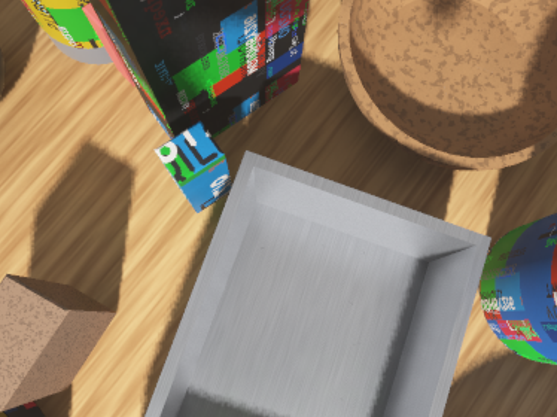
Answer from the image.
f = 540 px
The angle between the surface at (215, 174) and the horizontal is 90°.
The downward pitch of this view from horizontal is 78°.
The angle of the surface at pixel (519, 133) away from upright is 44°.
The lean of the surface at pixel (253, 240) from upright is 90°.
